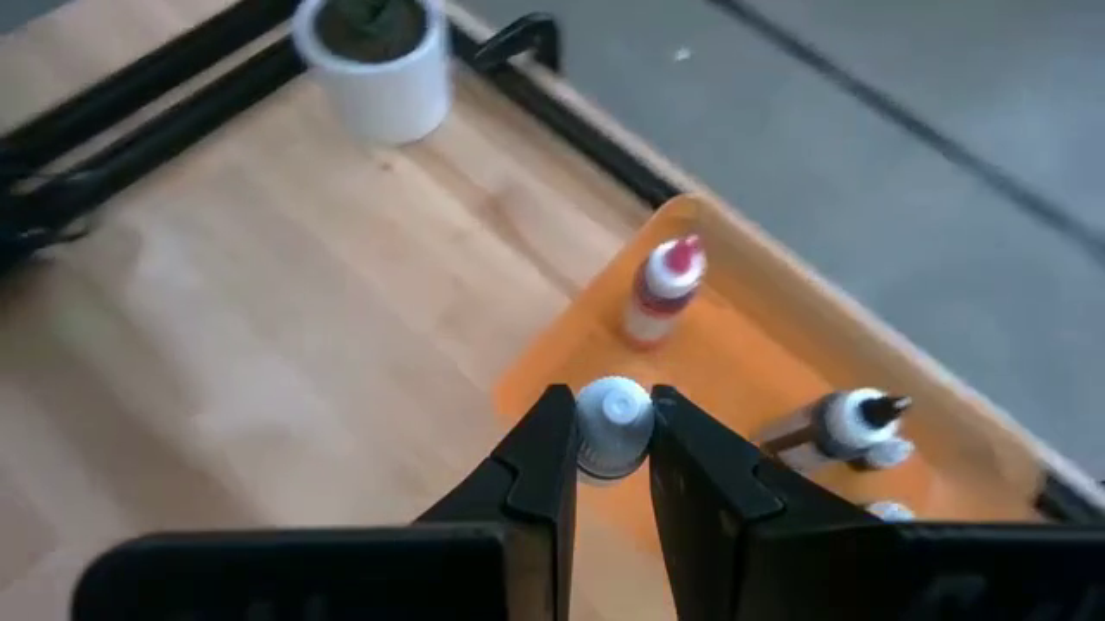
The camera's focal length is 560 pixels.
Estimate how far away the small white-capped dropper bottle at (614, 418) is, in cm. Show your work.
Physical size ≈ 1.8 cm
Edge pixels: (613, 376), (616, 478)
Apparent size = √((616 - 613)² + (478 - 376)²) = 102 px
Depth = focal length × physical size / apparent size = 560 × 1.8 / 102 = 9.9 cm
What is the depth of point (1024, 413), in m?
1.24
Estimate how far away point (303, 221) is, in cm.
39.4
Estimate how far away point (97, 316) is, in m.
0.36
